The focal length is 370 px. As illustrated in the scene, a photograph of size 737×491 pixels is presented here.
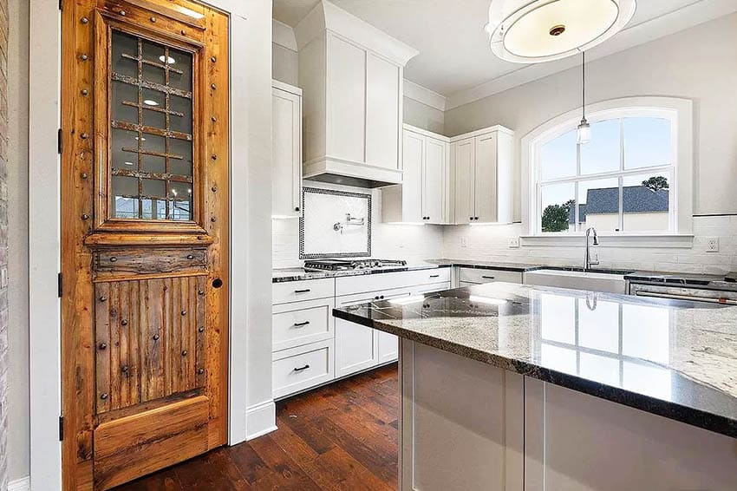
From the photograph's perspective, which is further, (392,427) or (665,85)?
(665,85)

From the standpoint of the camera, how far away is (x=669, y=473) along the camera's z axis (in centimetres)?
83

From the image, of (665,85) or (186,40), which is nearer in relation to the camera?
(186,40)

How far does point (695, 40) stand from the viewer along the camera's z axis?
3.07 m

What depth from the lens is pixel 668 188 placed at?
3.29 m

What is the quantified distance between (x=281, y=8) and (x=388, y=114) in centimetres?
127

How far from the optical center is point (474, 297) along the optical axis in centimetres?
166

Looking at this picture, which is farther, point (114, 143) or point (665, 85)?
point (665, 85)

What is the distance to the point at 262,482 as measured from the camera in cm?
184

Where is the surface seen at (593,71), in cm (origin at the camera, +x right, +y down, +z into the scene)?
(225, -174, 366)

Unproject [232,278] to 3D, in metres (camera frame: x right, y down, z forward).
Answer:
(-0.81, 0.19, 2.19)

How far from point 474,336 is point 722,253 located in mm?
3194

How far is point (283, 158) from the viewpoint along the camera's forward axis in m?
2.91

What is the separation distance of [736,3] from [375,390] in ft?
13.5

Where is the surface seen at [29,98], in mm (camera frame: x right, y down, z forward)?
(-1508, -655, 1629)

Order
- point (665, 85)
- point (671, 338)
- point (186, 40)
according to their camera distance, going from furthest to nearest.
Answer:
point (665, 85) → point (186, 40) → point (671, 338)

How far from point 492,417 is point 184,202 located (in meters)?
1.87

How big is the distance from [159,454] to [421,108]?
4352mm

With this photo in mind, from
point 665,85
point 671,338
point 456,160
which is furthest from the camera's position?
point 456,160

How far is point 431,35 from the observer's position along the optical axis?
3.41 meters

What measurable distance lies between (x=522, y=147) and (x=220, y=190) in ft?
11.3

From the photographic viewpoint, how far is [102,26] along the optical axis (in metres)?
1.80

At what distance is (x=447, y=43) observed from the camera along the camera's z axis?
3553mm
